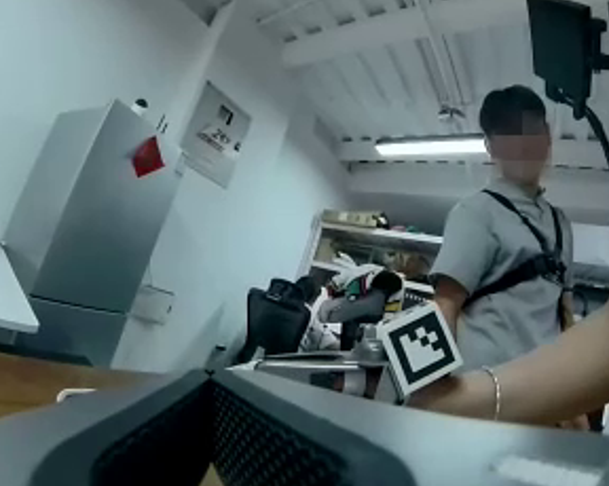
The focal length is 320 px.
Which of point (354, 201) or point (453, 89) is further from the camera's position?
point (354, 201)

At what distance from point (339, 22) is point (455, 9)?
0.84 meters

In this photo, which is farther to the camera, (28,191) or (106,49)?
(106,49)

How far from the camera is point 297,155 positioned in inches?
118.67

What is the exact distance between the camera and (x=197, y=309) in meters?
2.08

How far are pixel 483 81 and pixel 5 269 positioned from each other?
3214 millimetres

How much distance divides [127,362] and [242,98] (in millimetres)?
1955

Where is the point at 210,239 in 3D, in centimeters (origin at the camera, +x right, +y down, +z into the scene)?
(-62.4, -1.8, 208.3)

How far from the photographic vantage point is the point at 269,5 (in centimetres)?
202.5

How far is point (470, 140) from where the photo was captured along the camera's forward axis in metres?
2.49

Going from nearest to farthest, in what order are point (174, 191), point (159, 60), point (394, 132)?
point (174, 191)
point (159, 60)
point (394, 132)

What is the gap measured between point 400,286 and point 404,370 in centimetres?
121.8

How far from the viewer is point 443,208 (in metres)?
3.77

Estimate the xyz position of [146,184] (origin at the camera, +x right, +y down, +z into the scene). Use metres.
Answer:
(-0.672, -0.254, 1.245)

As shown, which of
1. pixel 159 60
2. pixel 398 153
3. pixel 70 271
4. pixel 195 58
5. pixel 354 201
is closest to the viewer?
pixel 70 271

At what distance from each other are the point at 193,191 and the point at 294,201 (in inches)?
54.72

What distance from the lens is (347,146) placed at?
3795 mm

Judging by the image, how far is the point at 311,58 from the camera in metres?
2.27

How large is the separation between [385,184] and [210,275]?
8.346 feet

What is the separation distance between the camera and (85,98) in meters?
1.37

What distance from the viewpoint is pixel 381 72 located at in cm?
256.1

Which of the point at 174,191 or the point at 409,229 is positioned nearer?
the point at 174,191

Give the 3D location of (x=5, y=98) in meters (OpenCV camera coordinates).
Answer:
(-1.423, -0.727, 1.012)
